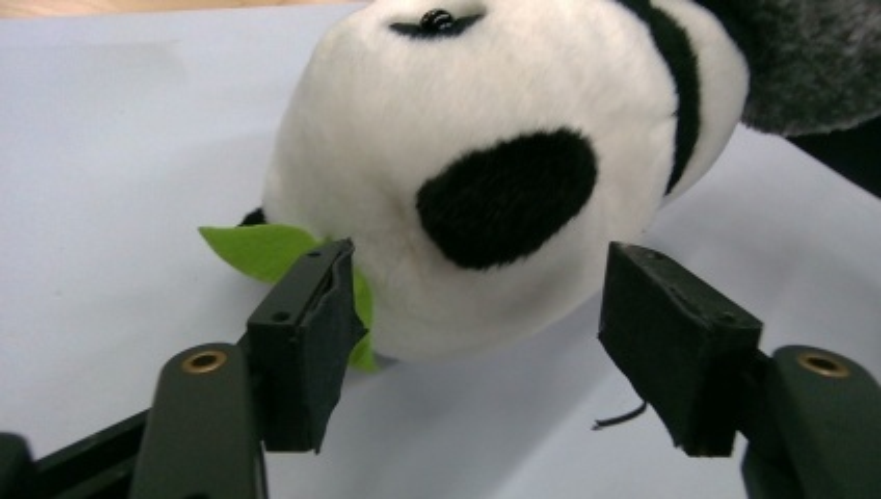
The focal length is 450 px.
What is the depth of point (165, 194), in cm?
19.9
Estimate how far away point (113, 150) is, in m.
0.21
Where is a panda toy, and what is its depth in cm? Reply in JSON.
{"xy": [503, 123], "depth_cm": 11.9}
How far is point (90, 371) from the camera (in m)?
0.15
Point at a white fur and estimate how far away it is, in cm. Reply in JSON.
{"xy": [402, 102], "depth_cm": 11.7}
